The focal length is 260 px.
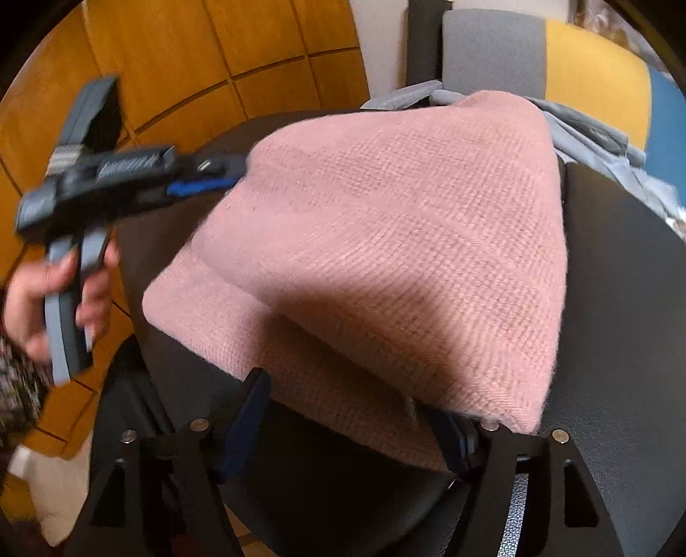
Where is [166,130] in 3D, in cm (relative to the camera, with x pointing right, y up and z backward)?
(-53.6, 51.8, -55.1)

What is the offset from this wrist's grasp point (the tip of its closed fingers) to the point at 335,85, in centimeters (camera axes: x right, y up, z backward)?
(-3.0, 107.4, -84.1)

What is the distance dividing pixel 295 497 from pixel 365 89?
162.4 cm

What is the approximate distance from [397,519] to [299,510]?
0.169 ft

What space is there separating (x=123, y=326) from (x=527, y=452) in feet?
3.542

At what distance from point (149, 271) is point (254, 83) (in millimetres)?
874

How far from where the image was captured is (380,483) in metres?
0.109

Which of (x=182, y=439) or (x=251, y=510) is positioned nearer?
(x=182, y=439)

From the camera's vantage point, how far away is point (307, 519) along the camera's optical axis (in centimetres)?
10.3

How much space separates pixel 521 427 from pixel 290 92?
1.210 metres

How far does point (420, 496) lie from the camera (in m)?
0.100

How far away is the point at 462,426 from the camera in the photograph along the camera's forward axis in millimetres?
73

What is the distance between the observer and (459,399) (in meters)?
0.080

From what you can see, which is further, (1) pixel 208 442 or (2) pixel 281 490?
(2) pixel 281 490

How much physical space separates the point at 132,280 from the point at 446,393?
358 millimetres

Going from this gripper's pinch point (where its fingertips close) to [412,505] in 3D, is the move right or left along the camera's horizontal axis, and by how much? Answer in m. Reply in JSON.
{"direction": "right", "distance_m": 0.034}

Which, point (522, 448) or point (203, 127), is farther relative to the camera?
point (203, 127)

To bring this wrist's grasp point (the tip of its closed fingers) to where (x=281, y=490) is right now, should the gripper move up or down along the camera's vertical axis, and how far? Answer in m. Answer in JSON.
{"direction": "down", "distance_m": 0.069}

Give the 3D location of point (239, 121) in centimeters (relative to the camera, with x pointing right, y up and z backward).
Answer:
(-36.7, 64.2, -73.9)

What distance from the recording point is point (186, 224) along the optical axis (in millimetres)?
298

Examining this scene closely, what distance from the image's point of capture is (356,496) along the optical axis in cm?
10.7

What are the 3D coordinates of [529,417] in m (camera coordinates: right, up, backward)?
(0.070, -0.044, -0.072)

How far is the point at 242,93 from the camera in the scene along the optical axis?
0.676 meters

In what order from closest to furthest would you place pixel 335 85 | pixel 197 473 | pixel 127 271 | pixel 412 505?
1. pixel 197 473
2. pixel 412 505
3. pixel 127 271
4. pixel 335 85

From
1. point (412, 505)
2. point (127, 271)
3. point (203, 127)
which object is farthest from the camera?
point (203, 127)

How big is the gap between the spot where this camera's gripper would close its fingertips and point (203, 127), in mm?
918

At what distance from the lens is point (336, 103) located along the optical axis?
1.041 metres
